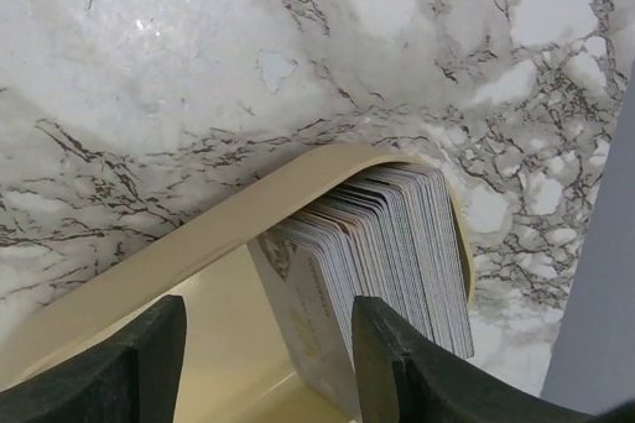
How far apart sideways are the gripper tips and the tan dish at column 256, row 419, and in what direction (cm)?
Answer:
1.0 centimeters left or so.
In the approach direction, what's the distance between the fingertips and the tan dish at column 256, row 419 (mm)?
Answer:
Approx. 11 millimeters.
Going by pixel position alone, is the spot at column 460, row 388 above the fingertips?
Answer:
No.
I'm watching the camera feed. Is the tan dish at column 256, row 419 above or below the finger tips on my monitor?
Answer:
The tan dish at column 256, row 419 appears below the finger tips in the image.
